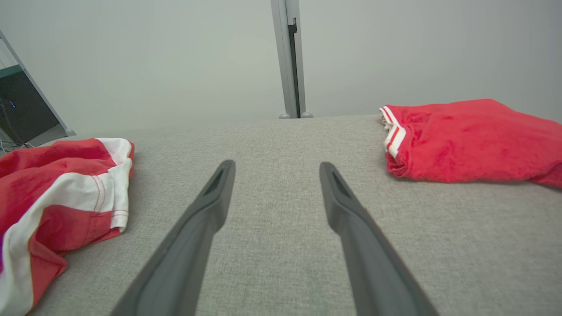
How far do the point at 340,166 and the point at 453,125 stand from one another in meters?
0.14

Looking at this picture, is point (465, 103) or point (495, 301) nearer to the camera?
point (495, 301)

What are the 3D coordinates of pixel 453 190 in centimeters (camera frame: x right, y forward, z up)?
(16.4, 20.0, -3.3)

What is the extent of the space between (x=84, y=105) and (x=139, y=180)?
0.84 m

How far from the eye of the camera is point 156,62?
66.9cm

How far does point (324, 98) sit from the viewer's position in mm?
646

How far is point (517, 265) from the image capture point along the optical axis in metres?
0.14

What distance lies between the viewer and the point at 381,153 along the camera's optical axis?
0.26 metres

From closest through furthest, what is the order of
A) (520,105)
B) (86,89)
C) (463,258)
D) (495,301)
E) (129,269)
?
1. (495,301)
2. (463,258)
3. (129,269)
4. (520,105)
5. (86,89)

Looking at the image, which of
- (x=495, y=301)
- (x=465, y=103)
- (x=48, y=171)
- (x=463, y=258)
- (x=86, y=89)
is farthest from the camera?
(x=86, y=89)

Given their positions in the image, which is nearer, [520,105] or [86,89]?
[520,105]

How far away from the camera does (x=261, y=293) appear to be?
148mm

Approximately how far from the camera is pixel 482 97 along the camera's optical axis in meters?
0.56

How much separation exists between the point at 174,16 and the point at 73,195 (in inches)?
23.17

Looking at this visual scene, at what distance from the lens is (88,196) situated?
191 mm

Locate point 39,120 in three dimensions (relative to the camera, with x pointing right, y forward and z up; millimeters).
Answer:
(-1873, 1581, 266)

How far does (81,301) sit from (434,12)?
75.0 centimetres

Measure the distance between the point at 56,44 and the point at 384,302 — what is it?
3.594 feet

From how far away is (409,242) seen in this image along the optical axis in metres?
0.16

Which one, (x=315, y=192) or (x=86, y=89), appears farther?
(x=86, y=89)

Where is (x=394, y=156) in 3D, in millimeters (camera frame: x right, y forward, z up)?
(115, 217, -1)

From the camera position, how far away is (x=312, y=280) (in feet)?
0.49

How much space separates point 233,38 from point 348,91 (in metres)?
0.35
